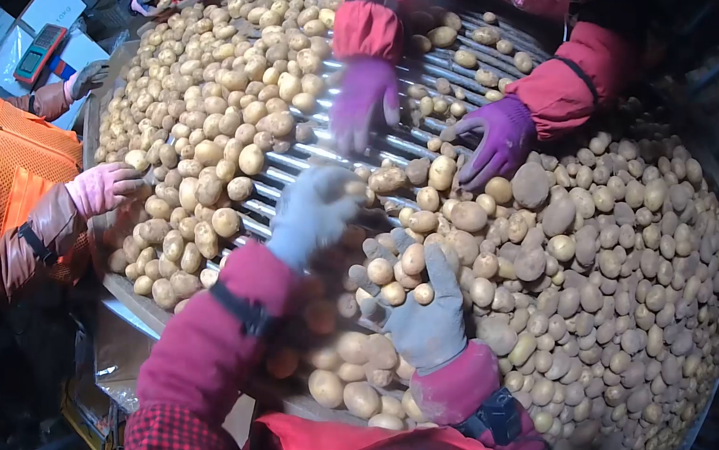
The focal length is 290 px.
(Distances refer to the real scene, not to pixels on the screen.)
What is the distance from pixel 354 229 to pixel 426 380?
0.22 metres

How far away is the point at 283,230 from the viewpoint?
30.9cm

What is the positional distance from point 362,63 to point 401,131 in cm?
12.9

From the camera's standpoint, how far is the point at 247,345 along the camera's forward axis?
26.5 centimetres

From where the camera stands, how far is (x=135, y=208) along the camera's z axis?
41.5cm

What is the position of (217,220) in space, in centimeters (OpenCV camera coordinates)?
(-21.4, -0.9, 40.3)

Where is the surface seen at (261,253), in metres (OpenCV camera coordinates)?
(-0.098, 0.028, 0.278)

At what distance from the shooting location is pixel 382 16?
1.139 feet

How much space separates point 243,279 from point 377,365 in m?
0.21

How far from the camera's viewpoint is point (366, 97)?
15.18 inches

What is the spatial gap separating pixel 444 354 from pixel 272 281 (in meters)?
0.19

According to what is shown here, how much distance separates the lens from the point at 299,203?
0.31 metres

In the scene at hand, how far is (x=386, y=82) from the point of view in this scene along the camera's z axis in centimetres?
38.7

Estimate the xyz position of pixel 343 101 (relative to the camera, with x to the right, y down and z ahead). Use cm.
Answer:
(-2.2, -18.6, 40.7)

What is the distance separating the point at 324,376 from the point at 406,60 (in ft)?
1.79

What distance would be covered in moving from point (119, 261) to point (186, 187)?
20.5cm

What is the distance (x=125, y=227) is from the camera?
0.45 meters

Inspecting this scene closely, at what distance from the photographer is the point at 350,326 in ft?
1.30
